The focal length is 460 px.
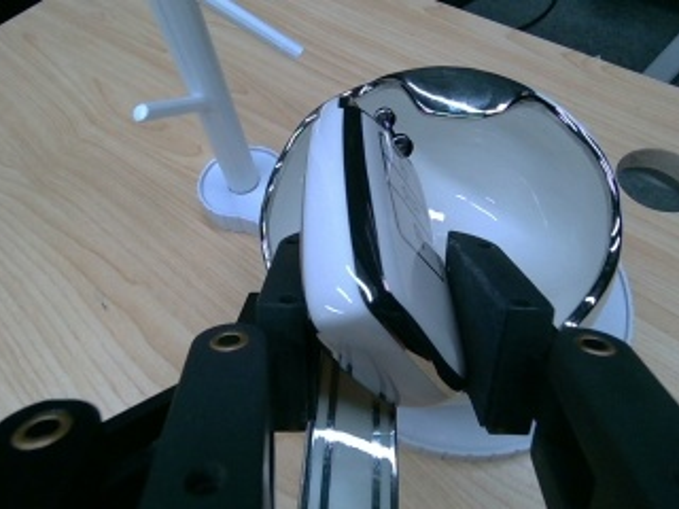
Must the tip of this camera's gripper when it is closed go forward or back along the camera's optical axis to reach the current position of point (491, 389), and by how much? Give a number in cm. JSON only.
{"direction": "back", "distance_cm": 3.6}

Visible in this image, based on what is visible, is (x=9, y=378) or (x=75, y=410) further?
(x=9, y=378)

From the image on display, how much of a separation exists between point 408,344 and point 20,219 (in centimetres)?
33.2

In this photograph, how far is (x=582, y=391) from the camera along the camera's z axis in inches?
2.38

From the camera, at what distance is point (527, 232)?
0.664ft

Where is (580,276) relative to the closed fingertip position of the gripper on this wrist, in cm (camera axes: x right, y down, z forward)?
(7.4, 0.1, 4.9)

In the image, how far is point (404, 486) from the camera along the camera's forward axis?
0.206 meters

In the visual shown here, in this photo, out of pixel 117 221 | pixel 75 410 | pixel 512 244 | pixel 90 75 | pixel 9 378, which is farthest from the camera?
pixel 90 75

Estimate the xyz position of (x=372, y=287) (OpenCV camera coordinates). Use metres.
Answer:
(0.005, 0.005, 0.069)

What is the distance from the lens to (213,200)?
0.937ft

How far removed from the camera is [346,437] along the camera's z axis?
7.7 centimetres

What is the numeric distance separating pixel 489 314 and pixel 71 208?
0.316 m

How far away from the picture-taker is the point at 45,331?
0.266 meters

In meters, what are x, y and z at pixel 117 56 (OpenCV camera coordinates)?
(-0.191, -0.171, 0.399)

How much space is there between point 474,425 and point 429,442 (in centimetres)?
2.1

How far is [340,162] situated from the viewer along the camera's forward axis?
0.274 feet

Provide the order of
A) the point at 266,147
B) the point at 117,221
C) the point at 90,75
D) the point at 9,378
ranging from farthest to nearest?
the point at 90,75, the point at 266,147, the point at 117,221, the point at 9,378

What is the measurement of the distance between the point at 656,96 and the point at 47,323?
0.418 m

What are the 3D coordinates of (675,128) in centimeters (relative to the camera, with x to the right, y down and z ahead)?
(22.0, -8.3, 29.5)

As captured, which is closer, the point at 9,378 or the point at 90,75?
the point at 9,378

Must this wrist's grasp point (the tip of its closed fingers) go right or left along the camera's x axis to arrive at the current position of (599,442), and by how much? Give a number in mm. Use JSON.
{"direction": "right", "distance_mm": 20}

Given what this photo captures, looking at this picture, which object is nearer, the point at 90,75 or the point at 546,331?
the point at 546,331

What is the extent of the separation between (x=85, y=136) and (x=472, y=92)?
30.5 centimetres

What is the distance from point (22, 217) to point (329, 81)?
0.778 ft

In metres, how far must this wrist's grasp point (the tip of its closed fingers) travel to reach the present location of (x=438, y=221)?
0.122

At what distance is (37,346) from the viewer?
0.859ft

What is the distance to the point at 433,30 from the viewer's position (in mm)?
375
